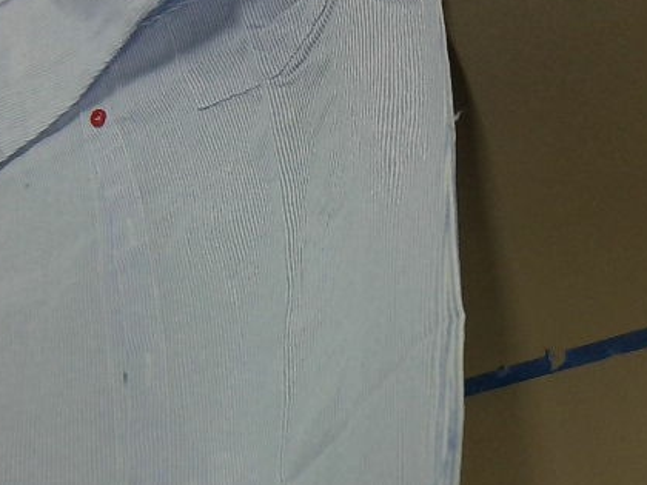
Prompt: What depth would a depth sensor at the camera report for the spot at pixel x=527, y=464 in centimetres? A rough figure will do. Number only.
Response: 39

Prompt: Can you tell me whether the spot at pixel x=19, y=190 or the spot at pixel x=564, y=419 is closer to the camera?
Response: spot at pixel x=564, y=419

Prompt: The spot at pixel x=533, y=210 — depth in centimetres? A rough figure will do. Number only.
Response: 39

